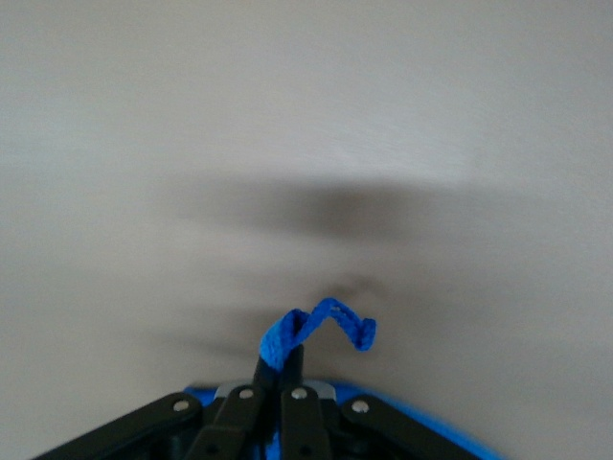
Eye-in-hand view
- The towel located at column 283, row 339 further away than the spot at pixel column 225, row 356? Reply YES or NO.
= NO
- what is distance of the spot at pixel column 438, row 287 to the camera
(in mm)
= 207
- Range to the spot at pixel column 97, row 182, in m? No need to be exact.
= 0.23
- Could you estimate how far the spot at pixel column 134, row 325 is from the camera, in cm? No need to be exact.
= 24
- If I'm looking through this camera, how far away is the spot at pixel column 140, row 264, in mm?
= 230
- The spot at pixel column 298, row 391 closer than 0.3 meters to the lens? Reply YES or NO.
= YES
